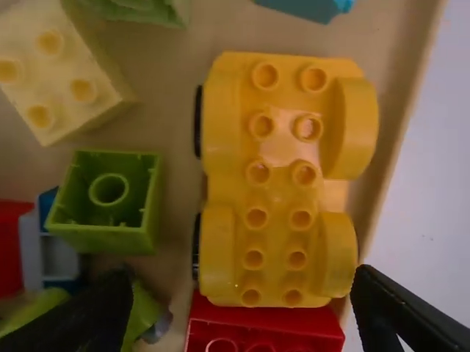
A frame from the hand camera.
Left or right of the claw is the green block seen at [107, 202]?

Easy: left.

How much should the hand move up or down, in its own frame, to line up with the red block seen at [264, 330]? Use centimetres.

The up/down offset of the red block seen at [264, 330] from the tool axis, in the tool frame, is 3.1 centimetres down.

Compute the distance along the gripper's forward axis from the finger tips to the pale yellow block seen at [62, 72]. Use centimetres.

That'd be 2.8 centimetres.

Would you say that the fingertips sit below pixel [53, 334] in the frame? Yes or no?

No.

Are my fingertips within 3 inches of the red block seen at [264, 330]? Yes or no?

yes

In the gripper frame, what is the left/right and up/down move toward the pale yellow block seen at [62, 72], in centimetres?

Move the gripper 5.8 centimetres left and 6.3 centimetres up.

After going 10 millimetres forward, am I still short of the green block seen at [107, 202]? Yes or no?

yes

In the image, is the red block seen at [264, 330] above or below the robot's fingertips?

The red block seen at [264, 330] appears below the robot's fingertips in the image.

